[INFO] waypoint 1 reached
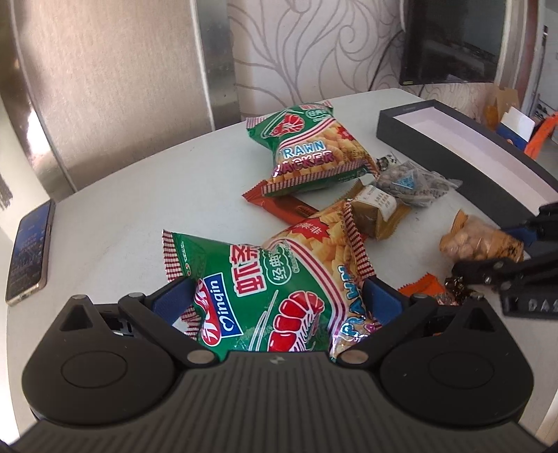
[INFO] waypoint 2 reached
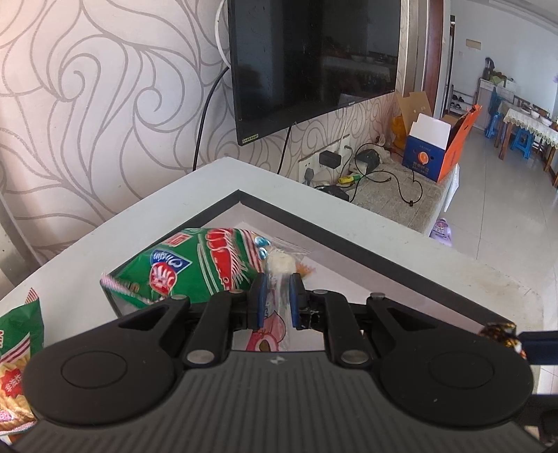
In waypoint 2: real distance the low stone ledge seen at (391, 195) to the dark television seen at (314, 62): 0.64 m
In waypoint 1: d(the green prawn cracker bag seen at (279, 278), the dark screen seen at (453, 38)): 0.93 m
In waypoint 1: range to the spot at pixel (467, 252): 0.15 m
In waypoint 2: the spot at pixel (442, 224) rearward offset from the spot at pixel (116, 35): 1.20 m
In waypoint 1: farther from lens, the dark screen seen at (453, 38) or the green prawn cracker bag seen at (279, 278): the dark screen
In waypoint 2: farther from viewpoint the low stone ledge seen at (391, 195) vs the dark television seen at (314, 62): the low stone ledge
